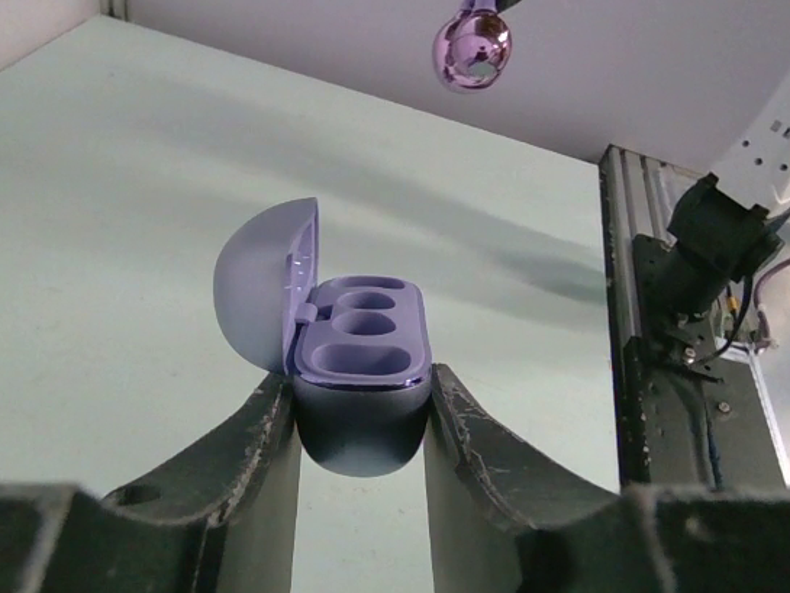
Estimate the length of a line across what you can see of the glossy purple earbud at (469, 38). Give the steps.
Real span ≈ 1.6 cm
Endpoints: (434, 49), (506, 27)
Span in pixels = √((506 − 434)² + (49 − 27)²) = 75 px
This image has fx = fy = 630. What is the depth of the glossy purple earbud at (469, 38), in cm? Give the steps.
Depth = focal length × real span ÷ span in pixels = 630 × 1.6 ÷ 75 = 13.4 cm
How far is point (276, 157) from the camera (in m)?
0.686
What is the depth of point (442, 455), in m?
0.090
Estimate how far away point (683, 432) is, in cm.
51.6
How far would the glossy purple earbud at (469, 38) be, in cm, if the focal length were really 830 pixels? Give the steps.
Depth = focal length × real span ÷ span in pixels = 830 × 1.6 ÷ 75 = 17.7 cm
